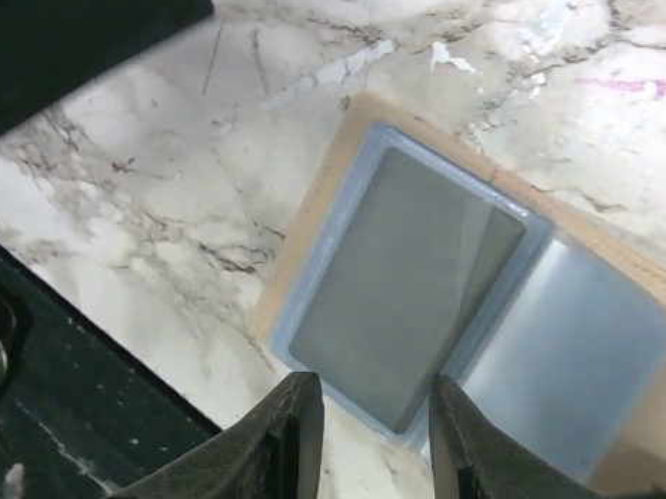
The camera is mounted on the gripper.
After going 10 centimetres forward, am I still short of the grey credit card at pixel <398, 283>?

No.

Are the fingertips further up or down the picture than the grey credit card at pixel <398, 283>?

Down.

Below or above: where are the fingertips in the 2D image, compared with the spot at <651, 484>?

Above.

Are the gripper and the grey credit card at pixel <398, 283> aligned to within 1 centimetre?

No.

